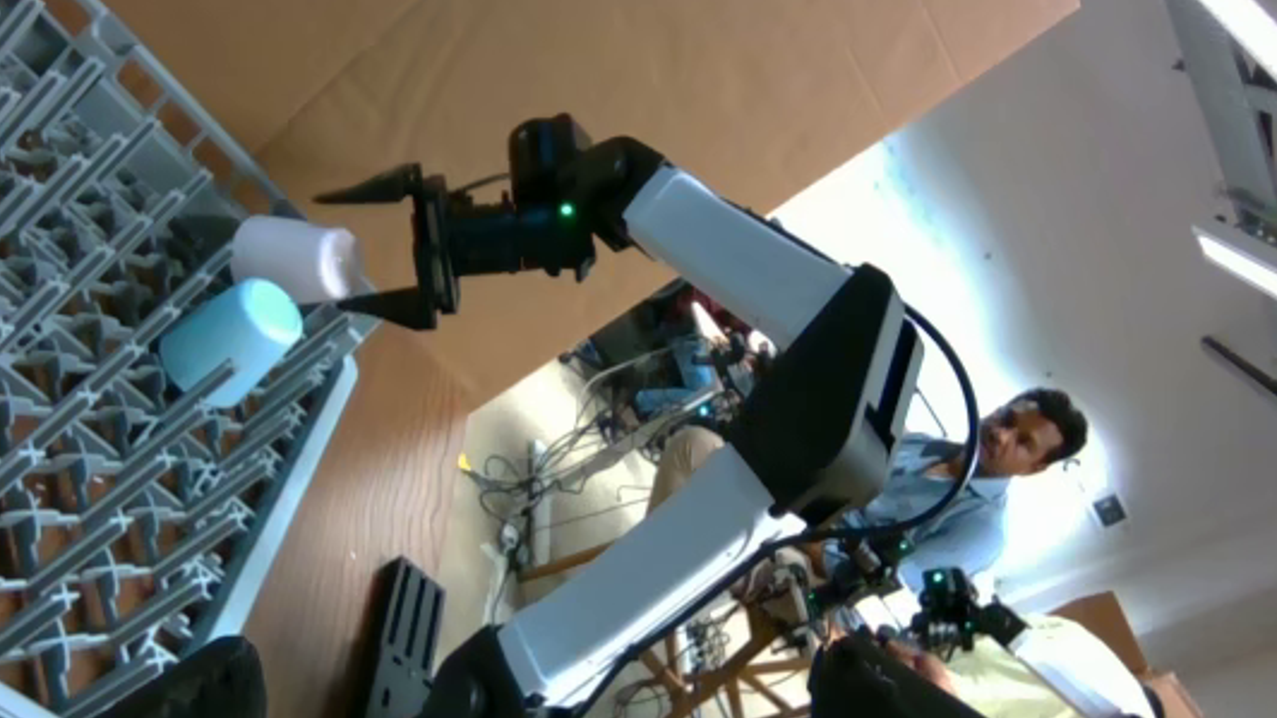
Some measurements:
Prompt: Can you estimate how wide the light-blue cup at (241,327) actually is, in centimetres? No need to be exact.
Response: 6 cm

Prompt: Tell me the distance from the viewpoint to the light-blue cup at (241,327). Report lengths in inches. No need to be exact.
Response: 22 in

